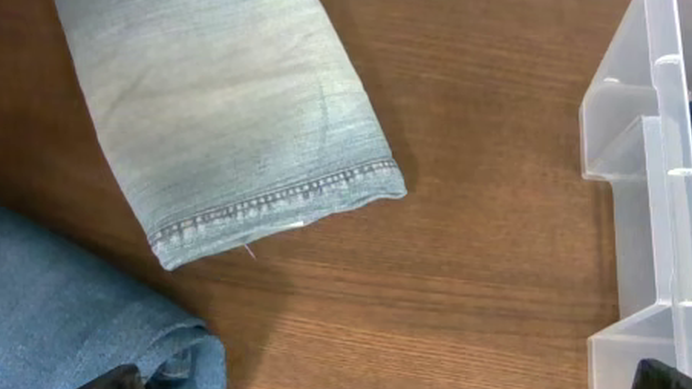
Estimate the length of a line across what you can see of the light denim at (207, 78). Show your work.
Real span: about 16.0 cm
Endpoints: (91, 118), (336, 34)
Apparent span = sqrt((336 - 91)^2 + (118 - 34)^2) = 259 px
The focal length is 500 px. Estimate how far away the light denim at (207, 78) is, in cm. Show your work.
Depth = focal length * real span / apparent span = 500 * 16.0 / 259 = 30.9 cm
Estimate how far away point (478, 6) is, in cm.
37.5
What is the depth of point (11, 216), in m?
0.283
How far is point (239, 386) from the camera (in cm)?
29.2
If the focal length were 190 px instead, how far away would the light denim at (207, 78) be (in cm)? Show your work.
Depth = focal length * real span / apparent span = 190 * 16.0 / 259 = 11.7 cm
